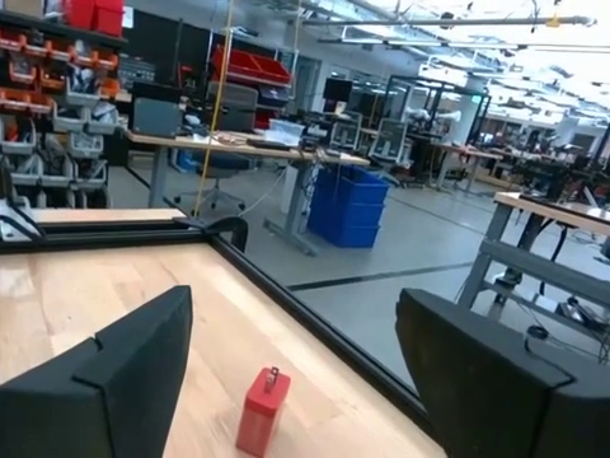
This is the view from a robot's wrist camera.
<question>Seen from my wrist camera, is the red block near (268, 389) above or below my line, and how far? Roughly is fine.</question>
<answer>That's 19 cm down, gripper frame.</answer>
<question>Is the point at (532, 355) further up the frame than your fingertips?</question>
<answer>No.</answer>
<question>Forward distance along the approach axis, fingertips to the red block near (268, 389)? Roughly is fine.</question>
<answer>Around 18 cm to go.</answer>
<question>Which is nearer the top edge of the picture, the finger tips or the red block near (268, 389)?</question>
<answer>The finger tips are nearer the top of the picture than the red block near (268, 389).</answer>
